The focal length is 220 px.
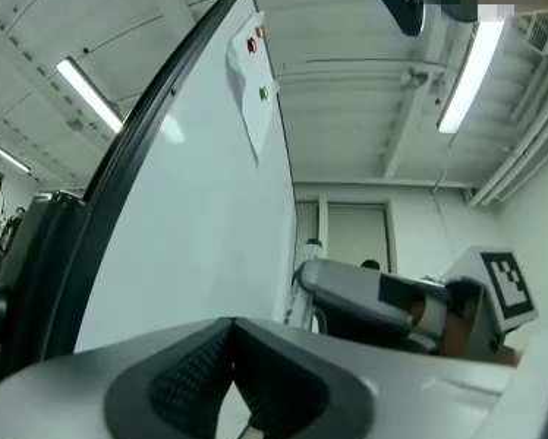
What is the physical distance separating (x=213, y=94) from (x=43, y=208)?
0.612ft

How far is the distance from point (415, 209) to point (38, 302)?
250.5 centimetres

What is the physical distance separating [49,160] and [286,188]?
13.016 ft

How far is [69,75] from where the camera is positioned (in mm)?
954

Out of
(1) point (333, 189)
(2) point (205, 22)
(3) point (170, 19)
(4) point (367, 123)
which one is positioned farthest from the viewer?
(1) point (333, 189)

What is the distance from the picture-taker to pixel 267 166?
0.442 metres

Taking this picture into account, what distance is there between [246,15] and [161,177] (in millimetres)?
342

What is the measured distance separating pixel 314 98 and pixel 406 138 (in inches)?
29.87

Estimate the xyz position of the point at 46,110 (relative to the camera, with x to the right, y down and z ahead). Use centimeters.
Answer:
(-240.7, -120.3, 146.7)

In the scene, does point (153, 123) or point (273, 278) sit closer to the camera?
point (153, 123)

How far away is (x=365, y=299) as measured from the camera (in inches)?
5.35

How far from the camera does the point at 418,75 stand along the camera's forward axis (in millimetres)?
982

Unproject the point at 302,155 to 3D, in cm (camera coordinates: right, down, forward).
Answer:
(28.8, -62.0, 213.2)

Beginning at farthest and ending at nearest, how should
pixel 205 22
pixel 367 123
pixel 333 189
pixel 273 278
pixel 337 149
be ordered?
pixel 333 189 → pixel 337 149 → pixel 367 123 → pixel 273 278 → pixel 205 22

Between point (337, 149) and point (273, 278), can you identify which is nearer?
point (273, 278)

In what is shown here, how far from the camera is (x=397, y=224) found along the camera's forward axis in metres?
2.025

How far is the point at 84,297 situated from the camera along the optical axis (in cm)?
7.5

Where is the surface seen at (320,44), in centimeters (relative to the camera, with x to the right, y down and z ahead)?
(32.4, -108.0, 116.9)

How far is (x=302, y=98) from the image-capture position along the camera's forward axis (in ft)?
5.069

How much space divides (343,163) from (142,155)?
226.5 cm

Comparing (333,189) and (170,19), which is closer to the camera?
(170,19)

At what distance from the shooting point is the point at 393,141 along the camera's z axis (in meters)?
1.730

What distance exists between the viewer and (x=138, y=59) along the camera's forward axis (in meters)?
1.198
